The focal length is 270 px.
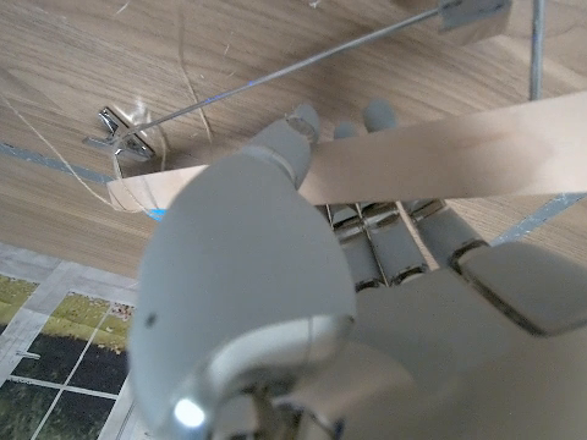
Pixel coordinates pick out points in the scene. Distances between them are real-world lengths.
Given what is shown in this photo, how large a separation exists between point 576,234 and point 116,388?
0.621m

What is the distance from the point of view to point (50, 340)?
45.4cm

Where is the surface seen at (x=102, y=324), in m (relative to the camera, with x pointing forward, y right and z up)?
(0.479, -0.317, -0.161)

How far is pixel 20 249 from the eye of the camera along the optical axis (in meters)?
0.518

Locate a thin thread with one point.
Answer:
(3, 91)

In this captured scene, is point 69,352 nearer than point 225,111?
No

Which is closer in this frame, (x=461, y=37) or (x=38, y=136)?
(x=461, y=37)

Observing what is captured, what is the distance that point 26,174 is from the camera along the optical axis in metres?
0.351

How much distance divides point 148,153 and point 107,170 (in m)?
0.069

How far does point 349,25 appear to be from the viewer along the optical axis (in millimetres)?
169

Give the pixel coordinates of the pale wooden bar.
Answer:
[504, 146]

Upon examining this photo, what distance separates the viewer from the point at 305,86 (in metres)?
0.202

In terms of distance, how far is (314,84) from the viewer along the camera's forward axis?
7.86 inches

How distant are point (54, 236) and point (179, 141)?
0.345 meters

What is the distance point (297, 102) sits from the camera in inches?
8.36

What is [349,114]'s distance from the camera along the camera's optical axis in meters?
0.210

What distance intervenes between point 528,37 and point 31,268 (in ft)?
2.327

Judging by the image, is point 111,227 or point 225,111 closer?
point 225,111

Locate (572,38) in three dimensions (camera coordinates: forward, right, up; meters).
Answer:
(0.146, 0.161, 0.096)

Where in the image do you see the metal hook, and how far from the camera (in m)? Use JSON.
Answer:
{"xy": [122, 128], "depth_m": 0.267}
